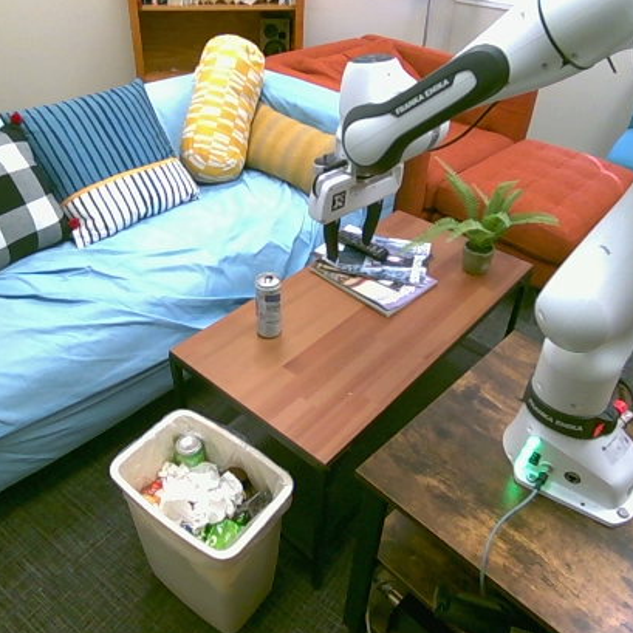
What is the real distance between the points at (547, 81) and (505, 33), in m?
0.08
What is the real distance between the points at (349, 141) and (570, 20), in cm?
30.3
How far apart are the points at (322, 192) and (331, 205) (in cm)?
3.1
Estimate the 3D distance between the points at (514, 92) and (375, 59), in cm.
24.0
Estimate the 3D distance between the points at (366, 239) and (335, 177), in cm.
19.2
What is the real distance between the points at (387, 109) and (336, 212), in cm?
24.5
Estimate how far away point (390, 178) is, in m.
1.07
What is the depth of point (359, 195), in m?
1.03
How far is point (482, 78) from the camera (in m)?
0.72
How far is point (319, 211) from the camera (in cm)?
99.0
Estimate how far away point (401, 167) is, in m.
1.07
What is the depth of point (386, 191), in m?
1.08
